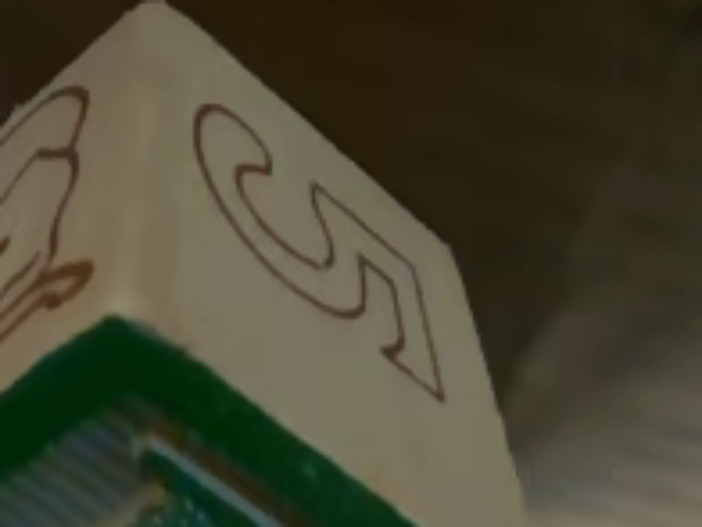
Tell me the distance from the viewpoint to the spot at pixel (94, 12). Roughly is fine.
~0.07 m

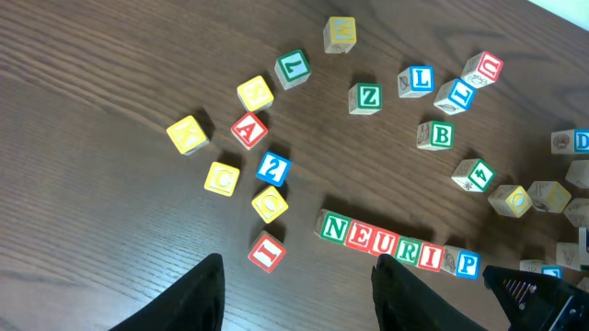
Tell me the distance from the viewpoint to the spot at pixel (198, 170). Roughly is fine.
~0.34 m

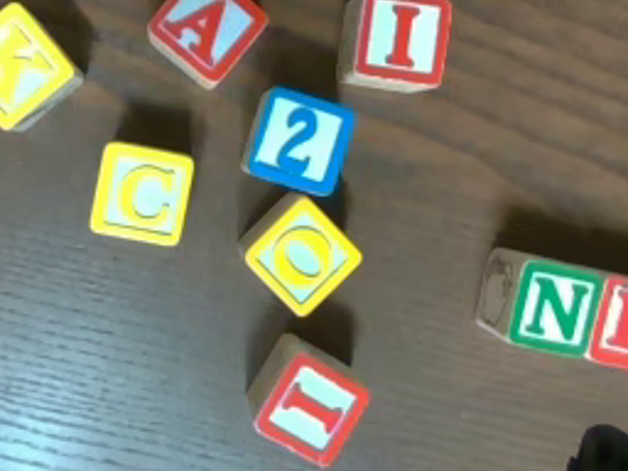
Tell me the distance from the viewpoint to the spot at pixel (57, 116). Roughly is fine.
~0.27 m

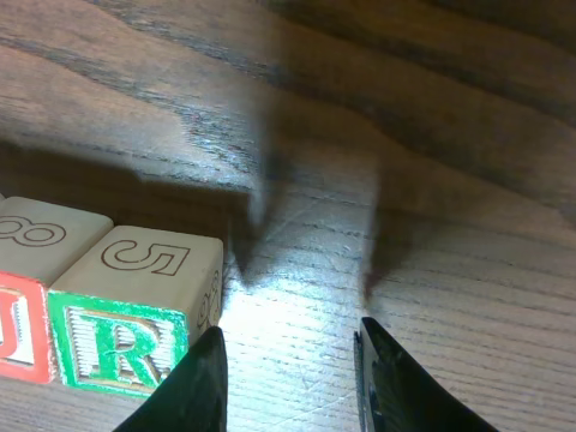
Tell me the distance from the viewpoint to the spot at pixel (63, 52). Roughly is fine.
~0.09 m

